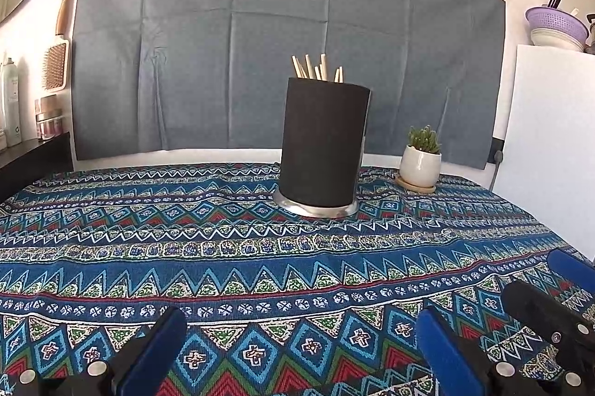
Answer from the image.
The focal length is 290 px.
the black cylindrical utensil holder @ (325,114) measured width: 10 centimetres.
